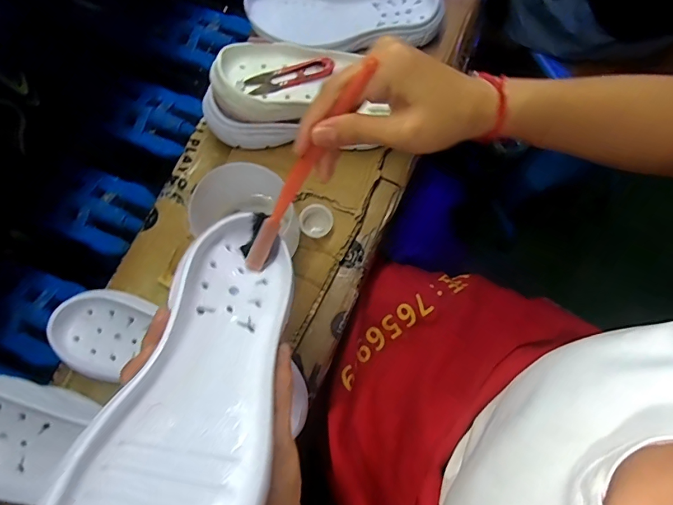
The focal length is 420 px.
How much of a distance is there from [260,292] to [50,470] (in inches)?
9.50

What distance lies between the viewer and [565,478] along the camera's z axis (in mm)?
230

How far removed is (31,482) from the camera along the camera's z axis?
34.4 centimetres

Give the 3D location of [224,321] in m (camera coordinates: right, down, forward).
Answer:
(-0.075, 0.046, 0.282)

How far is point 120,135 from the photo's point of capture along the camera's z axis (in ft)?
1.767

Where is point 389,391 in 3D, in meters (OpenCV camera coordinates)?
(0.057, 0.148, 0.450)

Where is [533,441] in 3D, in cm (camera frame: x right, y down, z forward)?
(11.9, 11.4, 25.5)

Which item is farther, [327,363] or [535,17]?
[535,17]

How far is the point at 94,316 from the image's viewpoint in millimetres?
423

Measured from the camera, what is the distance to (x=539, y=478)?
0.782ft

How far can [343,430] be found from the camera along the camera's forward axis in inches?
17.91

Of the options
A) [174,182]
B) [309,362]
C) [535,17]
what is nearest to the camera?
[309,362]

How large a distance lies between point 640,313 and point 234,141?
3.883 feet

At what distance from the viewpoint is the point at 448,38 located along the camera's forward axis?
0.556 meters

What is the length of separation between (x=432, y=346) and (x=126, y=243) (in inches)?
14.89

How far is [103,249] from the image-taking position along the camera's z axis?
505 millimetres

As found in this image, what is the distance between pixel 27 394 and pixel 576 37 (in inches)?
37.52

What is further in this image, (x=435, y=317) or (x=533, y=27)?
(x=533, y=27)

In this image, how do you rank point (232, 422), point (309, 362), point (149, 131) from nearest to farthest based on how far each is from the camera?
point (232, 422) < point (309, 362) < point (149, 131)

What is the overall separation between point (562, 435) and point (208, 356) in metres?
0.216

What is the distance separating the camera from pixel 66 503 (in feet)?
0.614

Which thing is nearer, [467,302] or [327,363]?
[327,363]

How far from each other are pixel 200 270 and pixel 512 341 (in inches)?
12.39
